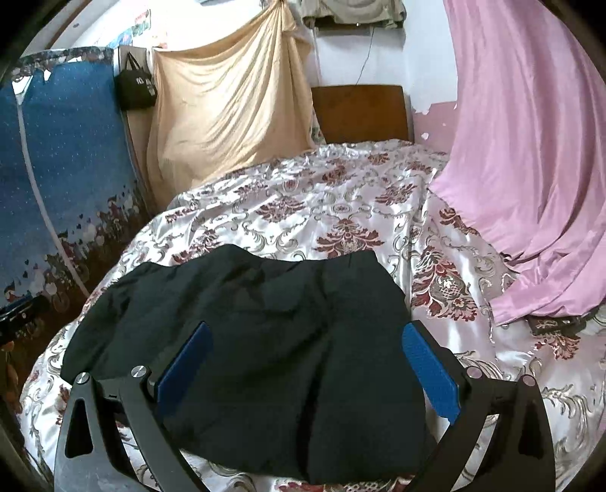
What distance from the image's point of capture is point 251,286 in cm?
28.5

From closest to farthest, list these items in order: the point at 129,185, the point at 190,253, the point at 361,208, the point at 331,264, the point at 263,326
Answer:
the point at 263,326
the point at 331,264
the point at 190,253
the point at 361,208
the point at 129,185

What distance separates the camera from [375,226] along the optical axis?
1.878ft

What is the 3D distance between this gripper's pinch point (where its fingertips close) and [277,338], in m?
0.108

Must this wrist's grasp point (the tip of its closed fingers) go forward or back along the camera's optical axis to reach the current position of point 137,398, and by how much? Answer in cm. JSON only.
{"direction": "back", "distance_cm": 7.9}

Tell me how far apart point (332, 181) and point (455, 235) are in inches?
21.09

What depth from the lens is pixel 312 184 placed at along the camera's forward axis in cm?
88.4

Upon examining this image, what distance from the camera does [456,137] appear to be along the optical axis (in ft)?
2.153

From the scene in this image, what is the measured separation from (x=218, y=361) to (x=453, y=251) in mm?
468

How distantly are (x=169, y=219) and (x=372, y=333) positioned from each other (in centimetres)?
74.4

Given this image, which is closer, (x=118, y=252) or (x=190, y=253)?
(x=190, y=253)

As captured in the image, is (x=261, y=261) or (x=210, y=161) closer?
(x=261, y=261)

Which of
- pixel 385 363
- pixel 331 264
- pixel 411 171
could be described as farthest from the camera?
pixel 411 171

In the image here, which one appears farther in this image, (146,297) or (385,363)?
(146,297)

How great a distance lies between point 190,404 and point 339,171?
0.958m

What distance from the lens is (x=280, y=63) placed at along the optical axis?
3.892 feet

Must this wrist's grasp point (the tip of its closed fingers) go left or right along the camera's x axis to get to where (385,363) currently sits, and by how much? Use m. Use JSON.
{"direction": "right", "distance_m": 0.070}

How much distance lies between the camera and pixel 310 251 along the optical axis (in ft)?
1.747

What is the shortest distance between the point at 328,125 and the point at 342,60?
1.935ft

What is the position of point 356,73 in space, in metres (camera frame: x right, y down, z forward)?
(0.397, -1.402, 1.348)

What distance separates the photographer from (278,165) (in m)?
1.297

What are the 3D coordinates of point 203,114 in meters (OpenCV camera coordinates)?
(-0.678, -0.947, 1.237)

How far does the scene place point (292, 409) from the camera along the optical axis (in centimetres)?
16.7

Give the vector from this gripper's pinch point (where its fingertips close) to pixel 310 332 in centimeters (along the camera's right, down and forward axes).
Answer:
(0.5, 4.2, 10.3)

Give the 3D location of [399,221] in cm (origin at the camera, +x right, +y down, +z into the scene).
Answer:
(23.9, -8.8, 54.9)

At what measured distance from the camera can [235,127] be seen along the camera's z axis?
1.253 meters

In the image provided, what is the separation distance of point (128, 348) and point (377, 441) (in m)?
0.281
